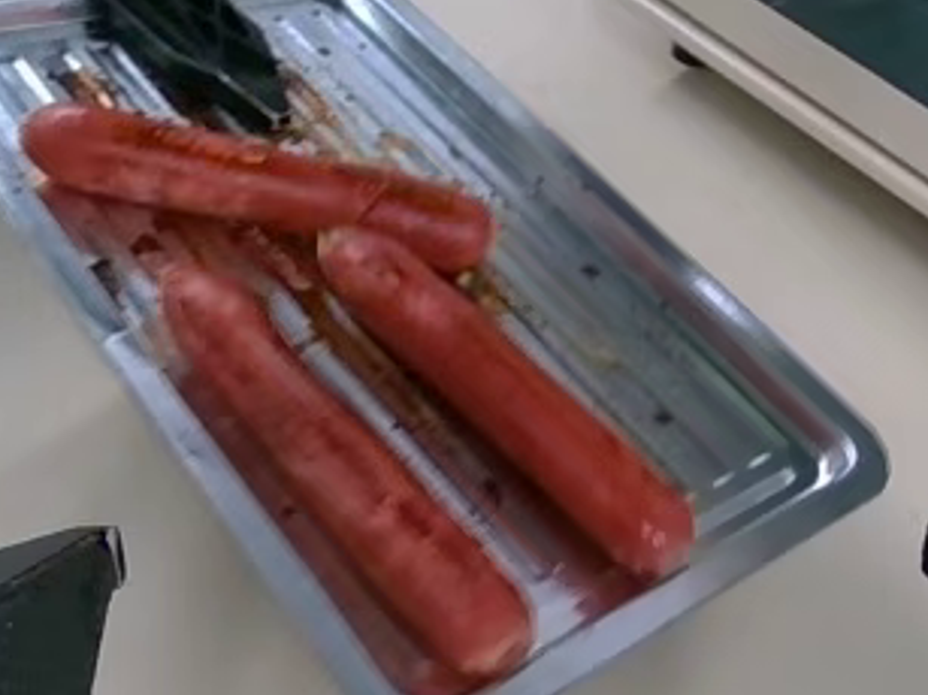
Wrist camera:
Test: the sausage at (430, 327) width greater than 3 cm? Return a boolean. False
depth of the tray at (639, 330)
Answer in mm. 265 mm
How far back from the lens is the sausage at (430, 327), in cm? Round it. 23 cm
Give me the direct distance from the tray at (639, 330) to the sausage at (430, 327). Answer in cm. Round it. 5 cm
